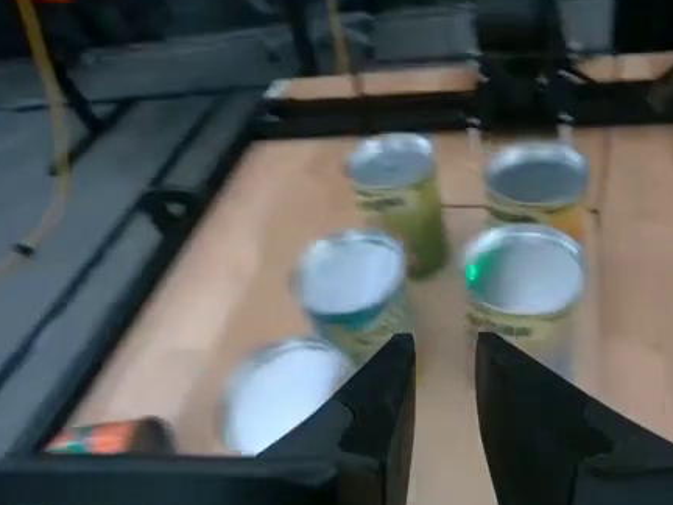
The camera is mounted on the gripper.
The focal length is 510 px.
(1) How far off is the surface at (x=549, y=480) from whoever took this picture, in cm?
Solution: Close to 6.3 centimeters.
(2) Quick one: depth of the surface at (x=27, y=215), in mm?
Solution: Its depth is about 2601 millimeters.
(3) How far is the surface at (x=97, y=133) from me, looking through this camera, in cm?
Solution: Approximately 310.1 centimeters.
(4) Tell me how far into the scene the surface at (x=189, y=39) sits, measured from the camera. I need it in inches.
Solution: I'd say 149.7 inches.
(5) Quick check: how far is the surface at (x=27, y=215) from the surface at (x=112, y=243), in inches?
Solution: Looks like 25.7 inches.
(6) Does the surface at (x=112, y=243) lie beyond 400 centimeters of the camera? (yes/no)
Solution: No
